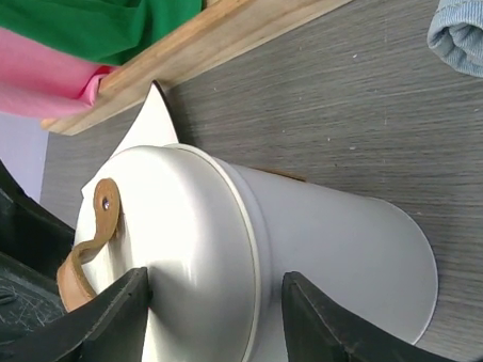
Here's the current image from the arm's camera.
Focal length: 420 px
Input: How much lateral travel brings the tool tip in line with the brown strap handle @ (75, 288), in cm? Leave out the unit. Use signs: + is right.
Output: -5.2
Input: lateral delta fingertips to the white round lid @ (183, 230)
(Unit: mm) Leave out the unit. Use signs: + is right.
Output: -10
